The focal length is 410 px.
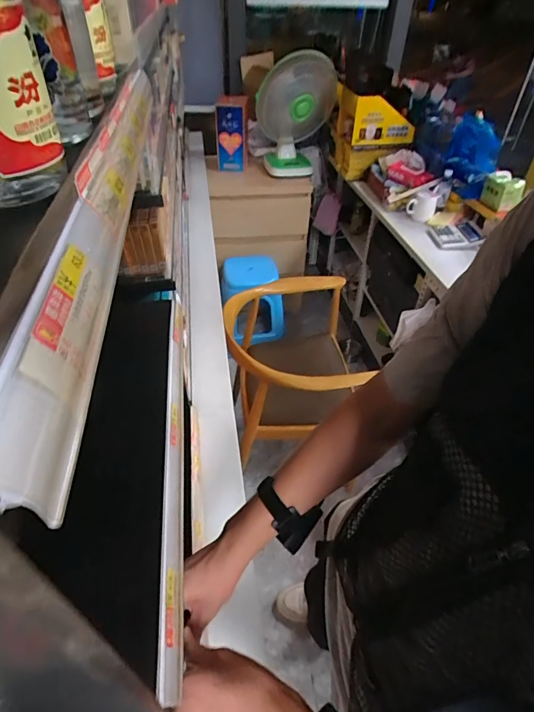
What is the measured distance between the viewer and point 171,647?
1.113 ft

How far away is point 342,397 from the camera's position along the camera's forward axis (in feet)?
4.11

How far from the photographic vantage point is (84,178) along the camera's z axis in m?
0.21

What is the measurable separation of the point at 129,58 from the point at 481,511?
2.062 feet

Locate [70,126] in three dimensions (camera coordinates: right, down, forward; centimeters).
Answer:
(-14.3, -16.6, 29.6)

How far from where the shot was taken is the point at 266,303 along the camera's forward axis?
2045mm

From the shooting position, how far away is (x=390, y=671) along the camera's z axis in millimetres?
332

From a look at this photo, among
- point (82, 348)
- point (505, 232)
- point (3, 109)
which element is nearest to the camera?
point (82, 348)

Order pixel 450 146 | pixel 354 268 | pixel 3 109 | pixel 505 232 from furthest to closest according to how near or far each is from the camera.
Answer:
1. pixel 354 268
2. pixel 450 146
3. pixel 505 232
4. pixel 3 109

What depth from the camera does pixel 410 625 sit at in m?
0.32

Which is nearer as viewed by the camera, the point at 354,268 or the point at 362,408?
the point at 362,408

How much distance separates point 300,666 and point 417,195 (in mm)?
1590

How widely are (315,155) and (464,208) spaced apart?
758 millimetres

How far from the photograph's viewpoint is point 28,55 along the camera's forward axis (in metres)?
0.19

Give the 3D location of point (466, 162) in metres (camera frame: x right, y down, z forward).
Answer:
(0.699, -0.681, 1.428)

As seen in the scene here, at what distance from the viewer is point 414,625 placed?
31.2 centimetres

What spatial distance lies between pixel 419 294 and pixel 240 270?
0.84 m

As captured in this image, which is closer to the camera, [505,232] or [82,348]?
[82,348]

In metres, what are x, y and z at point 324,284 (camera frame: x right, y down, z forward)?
(0.203, -0.254, 1.450)

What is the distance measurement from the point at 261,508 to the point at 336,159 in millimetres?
1569

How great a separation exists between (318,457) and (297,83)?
1.57 meters

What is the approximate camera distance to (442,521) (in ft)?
1.03

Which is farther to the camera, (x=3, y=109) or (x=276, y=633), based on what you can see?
(x=276, y=633)
